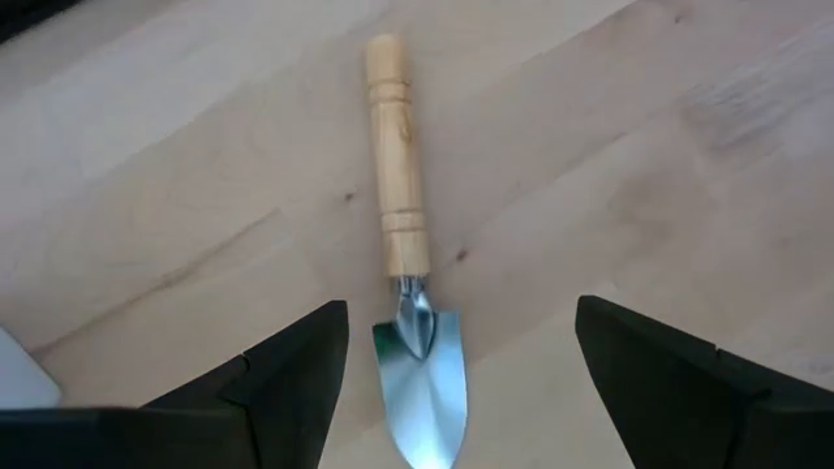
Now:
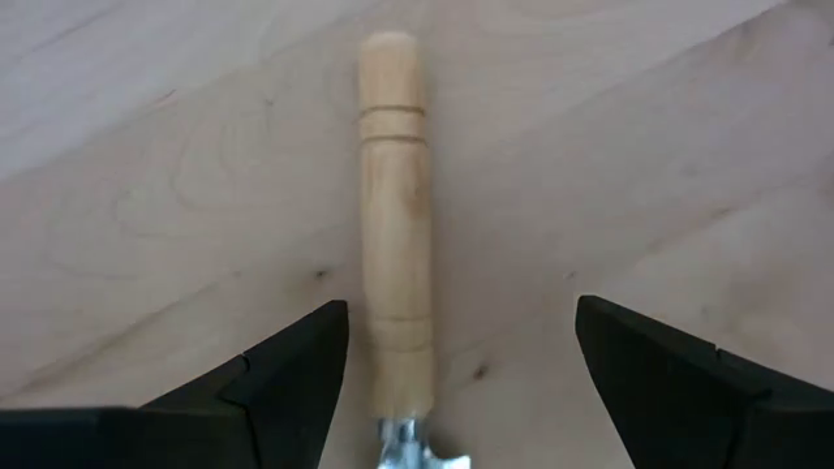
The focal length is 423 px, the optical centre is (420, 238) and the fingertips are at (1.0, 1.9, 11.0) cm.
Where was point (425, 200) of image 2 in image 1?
[413, 137]
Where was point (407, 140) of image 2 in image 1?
[398, 100]
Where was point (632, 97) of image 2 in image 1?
[543, 67]
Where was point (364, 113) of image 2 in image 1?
[370, 87]
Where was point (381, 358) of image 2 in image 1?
[390, 238]
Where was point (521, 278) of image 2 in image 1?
[485, 189]
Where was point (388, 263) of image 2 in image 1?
[393, 178]
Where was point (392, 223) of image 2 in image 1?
[393, 152]
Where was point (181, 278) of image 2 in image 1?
[259, 205]
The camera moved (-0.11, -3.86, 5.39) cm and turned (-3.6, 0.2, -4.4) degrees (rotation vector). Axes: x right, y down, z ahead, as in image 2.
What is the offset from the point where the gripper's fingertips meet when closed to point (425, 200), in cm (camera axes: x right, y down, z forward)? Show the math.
Same point in image 1: (413, 137)
Lens distortion: small
Without the rotation = (413, 137) rotated by (3.6, -0.2, 4.4) degrees = (420, 108)
Shift in y = 108 - 200 = -92 px
Pixels from centre = 108 - 238 = -130 px
Depth = (focal length × move down - pixels from centre × move ahead) / shift = (423 × (-3.86) - (-130) × 5.39) / (-92) = (-1632.78 - (-700.7)) / (-92) = -932.08 / (-92) = 10.1 cm
Right of the camera = (x - centre x) × depth / focal length = (425 - 420) × 10.1 / 423 = 0.1 cm
Down from the camera = (y - centre y) × depth / focal length = (200 - 238) × 10.1 / 423 = -0.9 cm
Offset = (right, down, depth) - fingertips = (0.1, -0.9, 10.1) - (1.0, 1.9, 11.0) = (-0.9, -2.8, -0.9) cm
Would closing now pinch that exact spot? no
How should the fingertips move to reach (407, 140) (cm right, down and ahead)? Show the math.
Same point in image 1: (398, 100)
Lens distortion: small
Without the rotation = (398, 100) rotated by (3.6, -0.2, 4.4) degrees = (408, 69)
Shift in y = 69 - 140 = -71 px
Pixels from centre = 69 - 238 = -169 px
Depth = (focal length × move down - pixels from centre × move ahead) / shift = (423 × (-3.86) - (-169) × 5.39) / (-71) = (-1632.78 - (-910.91)) / (-71) = -721.87 / (-71) = 10.2 cm
Right of the camera = (x - centre x) × depth / focal length = (407 - 420) × 10.2 / 423 = -0.3 cm
Down from the camera = (y - centre y) × depth / focal length = (140 - 238) × 10.2 / 423 = -2.4 cm
Offset = (right, down, depth) - fingertips = (-0.3, -2.4, 10.2) - (1.0, 1.9, 11.0) = (-1.3, -4.3, -0.8) cm
Would closing now pinch that exact spot? no
